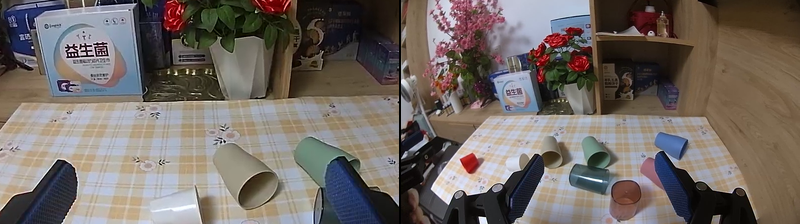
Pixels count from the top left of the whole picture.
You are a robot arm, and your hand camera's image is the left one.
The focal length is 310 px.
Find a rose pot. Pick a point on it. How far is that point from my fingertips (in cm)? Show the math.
Where the fingertips would meet: at (199, 151), depth ≈ 13.1 cm
Rose pot: at (241, 59), depth ≈ 70.1 cm
Forward = object depth - fingertip depth = 70.1 - 13.1 = 57.0 cm
Right of the fingertips ≈ 9.6 cm
Down from the fingertips ≈ -6.2 cm
Total distance = √(forward² + right² + down²) = √(57.0² + 9.6² + (-6.2)²) = 58.1 cm
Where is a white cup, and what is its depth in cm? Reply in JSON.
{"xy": [177, 210], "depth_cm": 38.2}
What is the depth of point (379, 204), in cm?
7.6
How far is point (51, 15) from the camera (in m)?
0.733
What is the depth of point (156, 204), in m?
0.396
